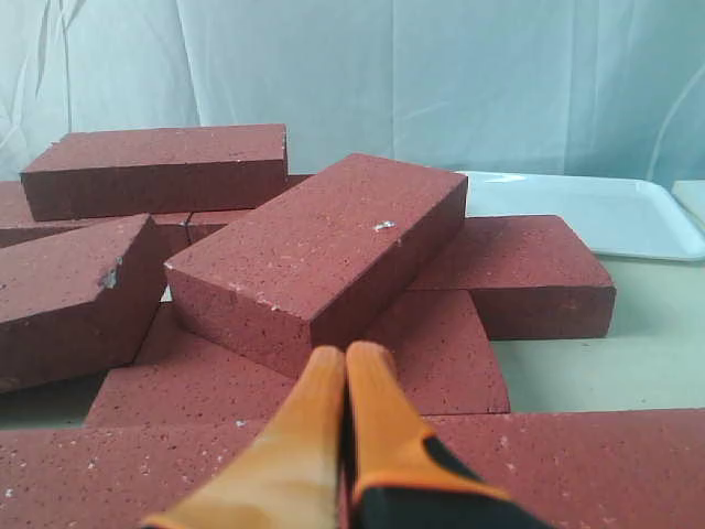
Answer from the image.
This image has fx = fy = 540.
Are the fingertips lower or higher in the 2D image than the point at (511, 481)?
In the 2D image, the fingertips appear higher than the point at (511, 481).

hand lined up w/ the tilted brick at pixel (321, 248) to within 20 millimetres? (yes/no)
No.

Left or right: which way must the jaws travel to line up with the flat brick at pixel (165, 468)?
Pretty sure it's left.

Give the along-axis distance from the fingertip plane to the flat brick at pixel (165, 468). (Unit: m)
Looks like 0.113 metres.

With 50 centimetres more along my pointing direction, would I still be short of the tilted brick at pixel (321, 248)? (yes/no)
No.

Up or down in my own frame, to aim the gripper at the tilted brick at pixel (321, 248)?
You'd move down.

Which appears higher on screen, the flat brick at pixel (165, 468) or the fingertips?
In the camera image, the fingertips appear higher than the flat brick at pixel (165, 468).

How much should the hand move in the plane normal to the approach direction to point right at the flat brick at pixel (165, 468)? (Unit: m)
Move 0.090 metres to the left and 0.128 metres down.

